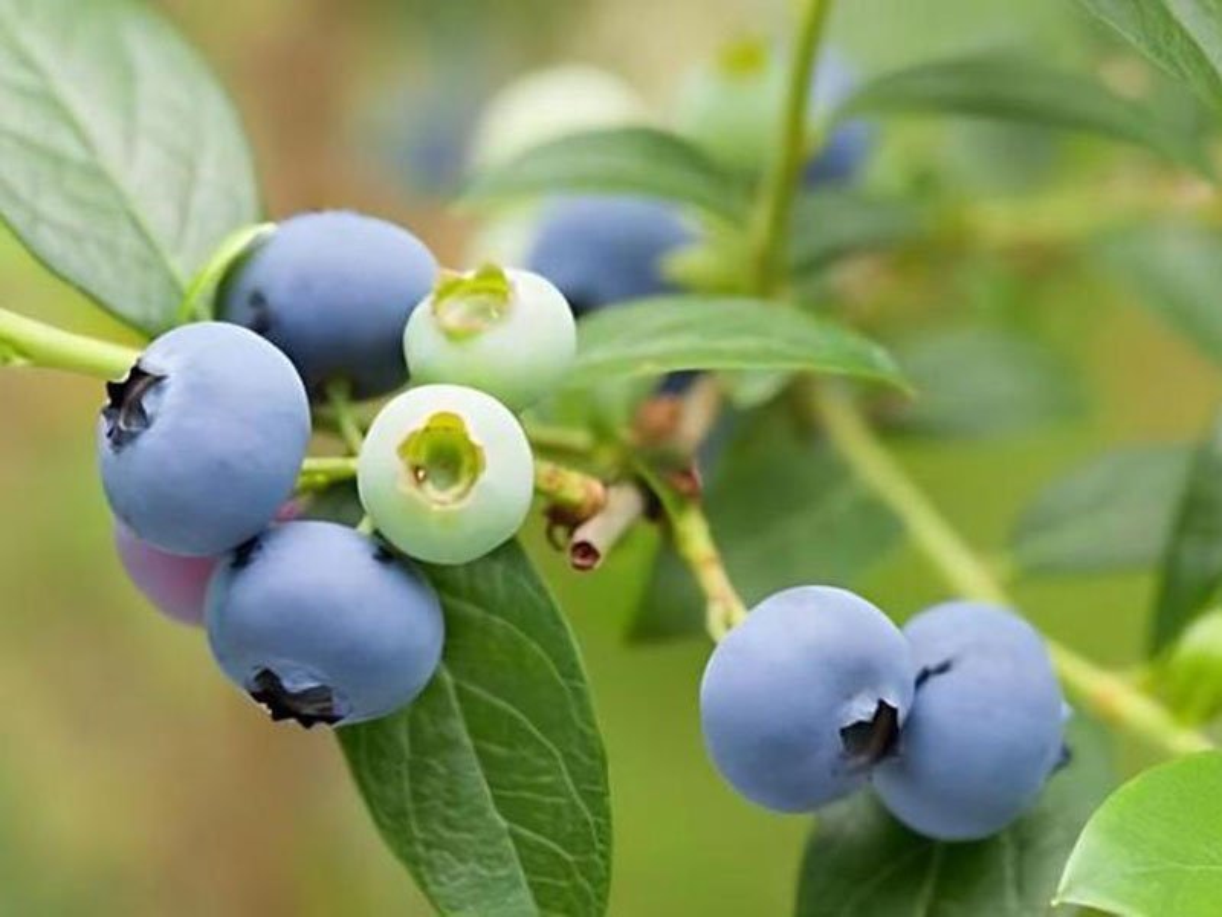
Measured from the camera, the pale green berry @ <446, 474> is 20cm away.
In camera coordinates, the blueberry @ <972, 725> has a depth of 21cm.
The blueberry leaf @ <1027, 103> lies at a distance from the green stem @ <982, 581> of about 4cm.
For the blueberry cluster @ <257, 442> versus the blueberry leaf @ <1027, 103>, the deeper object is the blueberry leaf.
